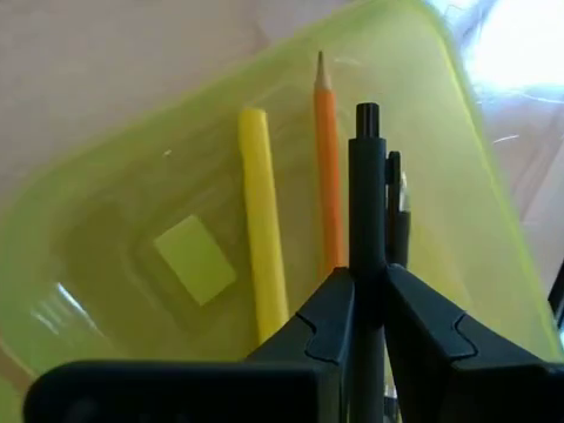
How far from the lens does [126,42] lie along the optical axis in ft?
0.365

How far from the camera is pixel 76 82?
105 millimetres

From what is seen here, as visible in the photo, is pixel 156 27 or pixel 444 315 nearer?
pixel 444 315

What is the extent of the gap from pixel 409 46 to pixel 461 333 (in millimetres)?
156

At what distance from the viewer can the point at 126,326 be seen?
0.109 meters

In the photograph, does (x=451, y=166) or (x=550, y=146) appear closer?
(x=451, y=166)

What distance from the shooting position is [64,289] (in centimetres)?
10.2

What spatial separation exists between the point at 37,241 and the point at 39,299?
14 mm

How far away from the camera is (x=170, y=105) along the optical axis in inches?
4.63

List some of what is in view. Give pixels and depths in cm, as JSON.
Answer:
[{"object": "yellow pen", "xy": [260, 223], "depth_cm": 12.6}, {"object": "black pen", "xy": [366, 176], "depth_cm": 9.4}, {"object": "orange pencil", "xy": [327, 176], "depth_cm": 14.0}, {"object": "small yellow block", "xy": [196, 261], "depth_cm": 12.0}]

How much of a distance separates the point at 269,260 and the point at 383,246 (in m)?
0.044

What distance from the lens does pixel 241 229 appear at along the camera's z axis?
12.9 centimetres

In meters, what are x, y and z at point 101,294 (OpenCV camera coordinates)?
(-0.048, 0.022, 0.106)

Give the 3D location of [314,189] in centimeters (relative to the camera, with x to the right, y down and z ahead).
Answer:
(1.3, -0.8, 14.5)

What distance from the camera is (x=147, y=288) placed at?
112 mm

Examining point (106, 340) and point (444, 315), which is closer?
point (444, 315)

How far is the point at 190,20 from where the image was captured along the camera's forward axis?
0.398ft

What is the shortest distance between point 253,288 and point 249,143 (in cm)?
4.8
